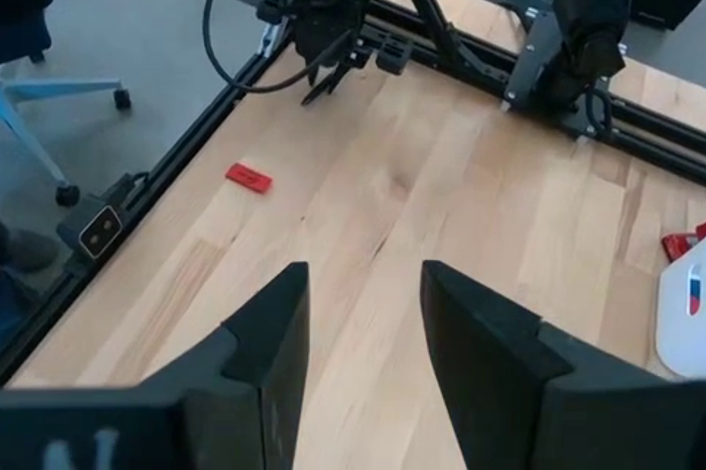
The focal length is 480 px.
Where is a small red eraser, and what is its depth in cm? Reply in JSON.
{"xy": [256, 181], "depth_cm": 53.3}
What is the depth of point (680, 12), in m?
2.021
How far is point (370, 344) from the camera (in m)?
0.458
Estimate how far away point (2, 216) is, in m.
1.337
